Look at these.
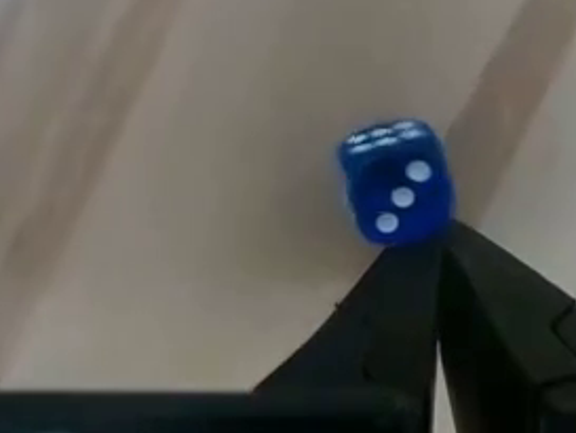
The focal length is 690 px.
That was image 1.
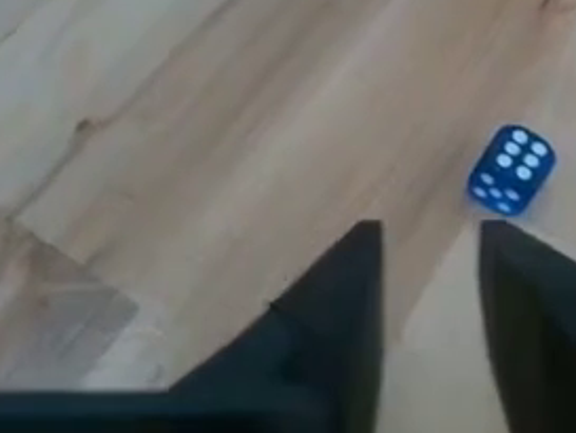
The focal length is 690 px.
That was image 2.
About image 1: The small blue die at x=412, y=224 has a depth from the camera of 95 millimetres.
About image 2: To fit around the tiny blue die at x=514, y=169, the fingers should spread 13 millimetres.
